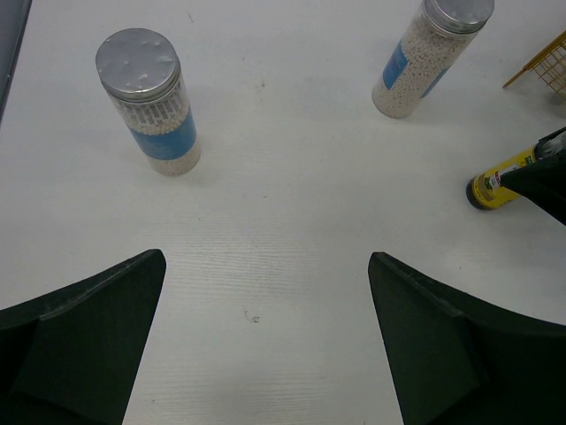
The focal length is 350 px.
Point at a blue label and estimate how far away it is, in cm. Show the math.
Pixel: (168, 146)
Opposite edges: (140, 147), (196, 132)
Apparent span = sqrt((196 - 140)^2 + (147 - 132)^2) = 58 px
Physical span ≈ 5.3 cm
Depth = focal length * physical span / apparent span = 350 * 5.3 / 58 = 32.0 cm
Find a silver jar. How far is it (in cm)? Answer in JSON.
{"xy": [138, 64], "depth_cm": 24.3}
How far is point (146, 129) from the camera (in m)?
0.283
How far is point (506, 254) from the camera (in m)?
0.390
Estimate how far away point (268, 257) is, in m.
0.364
